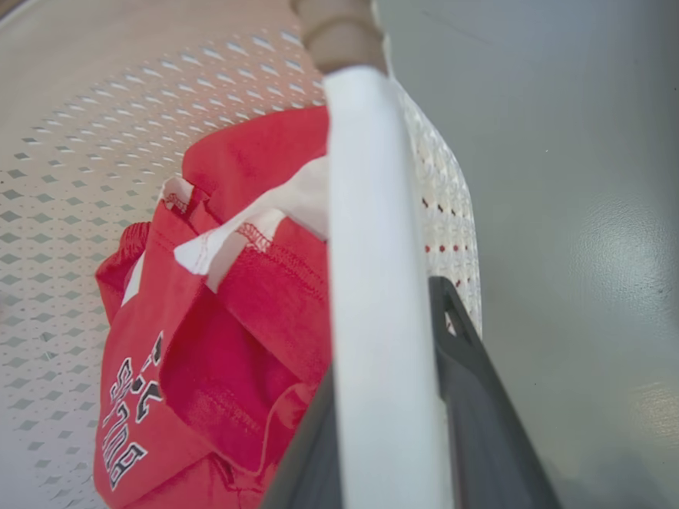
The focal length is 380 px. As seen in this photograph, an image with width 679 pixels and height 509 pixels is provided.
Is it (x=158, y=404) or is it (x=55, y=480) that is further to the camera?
(x=55, y=480)

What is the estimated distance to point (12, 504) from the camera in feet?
0.634

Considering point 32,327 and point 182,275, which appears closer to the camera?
point 182,275

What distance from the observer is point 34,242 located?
226mm

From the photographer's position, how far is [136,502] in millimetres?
153

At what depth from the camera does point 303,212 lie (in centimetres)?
13.4

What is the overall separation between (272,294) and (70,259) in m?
0.172

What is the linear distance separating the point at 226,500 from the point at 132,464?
0.137 ft

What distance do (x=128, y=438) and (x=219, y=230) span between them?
9.2 cm

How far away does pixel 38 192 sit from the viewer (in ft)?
0.717

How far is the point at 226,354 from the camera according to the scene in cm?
13.5

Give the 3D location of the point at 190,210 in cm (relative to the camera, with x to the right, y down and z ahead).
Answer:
(-6.5, -1.9, 17.7)

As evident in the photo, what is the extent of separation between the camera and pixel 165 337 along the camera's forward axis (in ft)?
0.439

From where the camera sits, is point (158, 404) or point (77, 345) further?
point (77, 345)

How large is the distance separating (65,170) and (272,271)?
0.160 metres

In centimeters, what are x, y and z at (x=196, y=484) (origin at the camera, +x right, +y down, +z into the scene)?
(-5.1, 8.3, 14.1)

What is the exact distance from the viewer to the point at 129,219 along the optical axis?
0.795 feet

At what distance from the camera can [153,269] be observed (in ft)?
0.569

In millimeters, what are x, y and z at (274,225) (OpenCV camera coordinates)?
(-21, -10, 133)

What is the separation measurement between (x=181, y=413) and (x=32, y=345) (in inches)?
6.07

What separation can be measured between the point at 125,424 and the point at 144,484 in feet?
0.082
